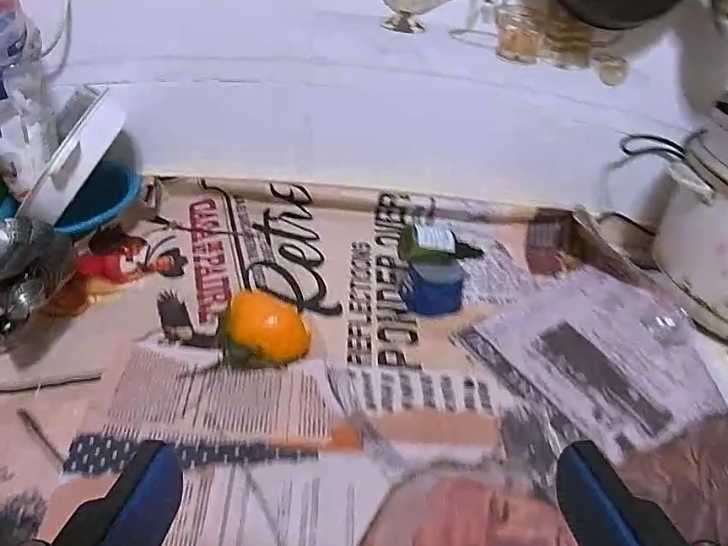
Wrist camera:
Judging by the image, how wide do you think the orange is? 81 mm
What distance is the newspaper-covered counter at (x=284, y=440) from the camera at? 392 mm
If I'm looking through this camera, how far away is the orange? 434 mm
